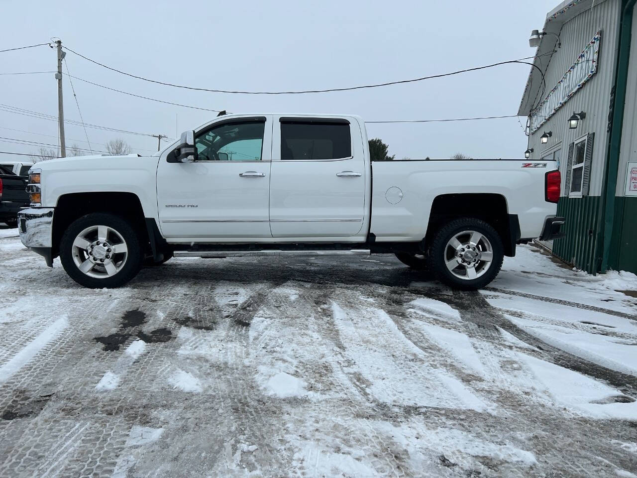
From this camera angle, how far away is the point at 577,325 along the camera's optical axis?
13.3 ft

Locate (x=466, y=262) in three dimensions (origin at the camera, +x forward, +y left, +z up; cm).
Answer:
(530, -181, -28)

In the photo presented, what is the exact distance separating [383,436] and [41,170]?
4.86 m

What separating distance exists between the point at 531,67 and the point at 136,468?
1663cm

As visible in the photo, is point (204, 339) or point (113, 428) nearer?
point (113, 428)

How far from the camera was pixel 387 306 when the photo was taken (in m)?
4.56

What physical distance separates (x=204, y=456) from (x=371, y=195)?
3638 mm

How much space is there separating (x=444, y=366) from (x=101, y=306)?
3.40 m

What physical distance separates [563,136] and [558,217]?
6.03 metres

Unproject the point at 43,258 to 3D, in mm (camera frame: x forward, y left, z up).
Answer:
(7348, 4675, -334)

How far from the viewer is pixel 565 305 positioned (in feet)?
15.8

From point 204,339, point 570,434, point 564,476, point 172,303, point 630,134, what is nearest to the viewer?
point 564,476

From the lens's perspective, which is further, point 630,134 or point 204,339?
point 630,134

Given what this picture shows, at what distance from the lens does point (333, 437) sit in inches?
85.0

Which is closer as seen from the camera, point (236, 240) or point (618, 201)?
point (236, 240)

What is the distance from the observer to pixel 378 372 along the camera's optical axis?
2938 millimetres

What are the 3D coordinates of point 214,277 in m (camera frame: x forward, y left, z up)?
(5.96, 1.43, -0.53)

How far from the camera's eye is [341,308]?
4.45m

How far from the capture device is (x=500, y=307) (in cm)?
463

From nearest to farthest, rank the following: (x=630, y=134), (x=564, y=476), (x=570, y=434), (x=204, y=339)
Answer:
(x=564, y=476) → (x=570, y=434) → (x=204, y=339) → (x=630, y=134)

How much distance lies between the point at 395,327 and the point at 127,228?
326cm

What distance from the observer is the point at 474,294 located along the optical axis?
5.18 meters

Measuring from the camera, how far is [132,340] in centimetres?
349
